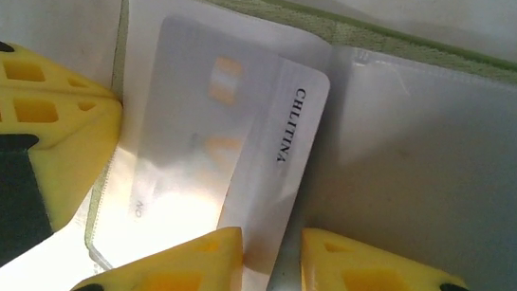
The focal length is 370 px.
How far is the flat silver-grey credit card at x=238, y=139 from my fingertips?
I'd put it at 28 mm.
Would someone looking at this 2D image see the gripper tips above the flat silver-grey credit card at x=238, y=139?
No.
